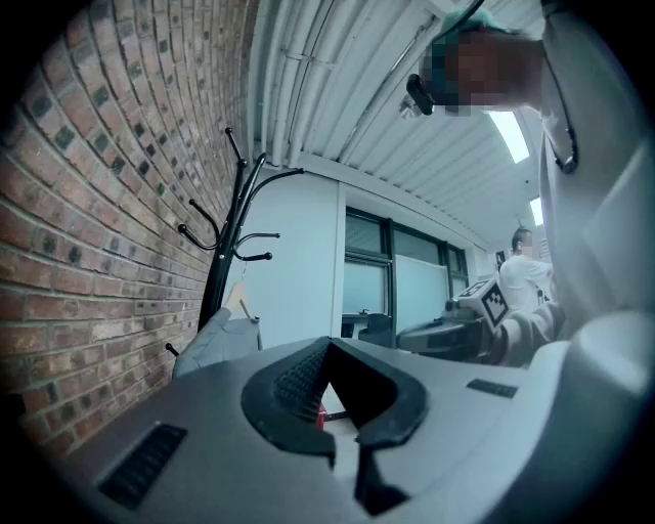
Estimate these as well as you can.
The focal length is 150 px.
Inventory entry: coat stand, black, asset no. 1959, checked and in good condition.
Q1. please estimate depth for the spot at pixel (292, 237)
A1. 5.0ft

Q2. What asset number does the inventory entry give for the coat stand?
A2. Asset no. 1959

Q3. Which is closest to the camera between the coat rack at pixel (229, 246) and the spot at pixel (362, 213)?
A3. the coat rack at pixel (229, 246)

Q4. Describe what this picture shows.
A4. A wide-angle view past a gripper shows a brick wall, a black coat stand with a light garment, windows, a white ribbed ceiling and two people on the right.

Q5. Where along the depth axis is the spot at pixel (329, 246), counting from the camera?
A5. 5.5ft

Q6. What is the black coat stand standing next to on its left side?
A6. The coat stand is next to a brick wall.

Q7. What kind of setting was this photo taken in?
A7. An indoor room or workspace

